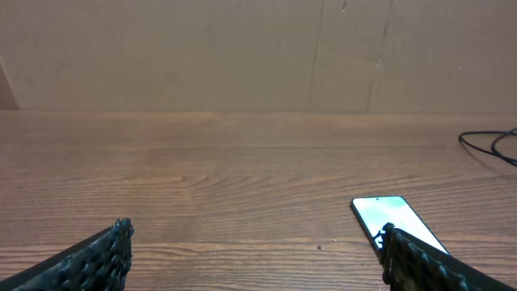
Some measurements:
The side of the gripper that the phone is on is the right.
In the pointing direction, the distance still to close between the jaws and the phone is 0.195 metres.
